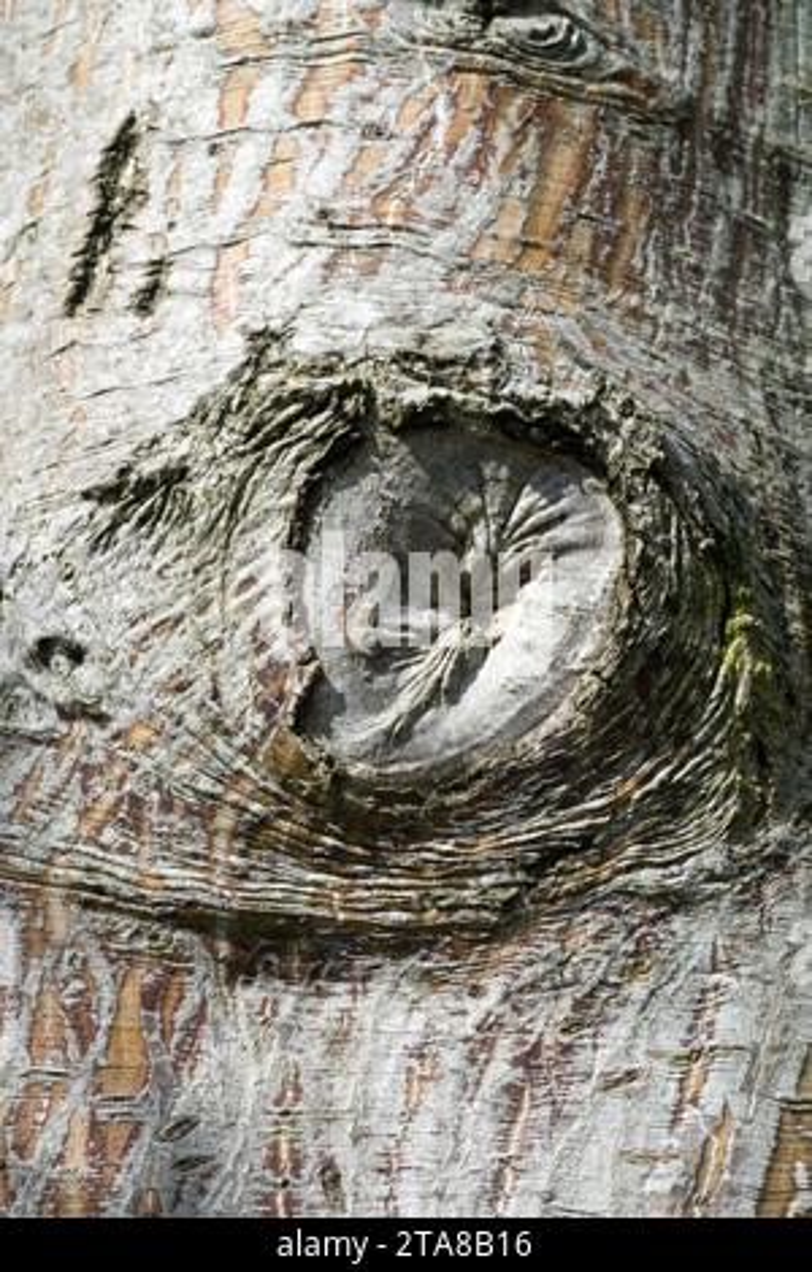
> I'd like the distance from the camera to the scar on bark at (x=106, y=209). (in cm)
85.2 cm.
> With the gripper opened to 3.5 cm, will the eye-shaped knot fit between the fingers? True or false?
False.
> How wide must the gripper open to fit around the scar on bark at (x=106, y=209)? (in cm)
0.8 cm.
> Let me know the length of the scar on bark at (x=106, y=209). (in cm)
5.2 cm.
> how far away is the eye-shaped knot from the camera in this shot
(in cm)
80.2 cm.
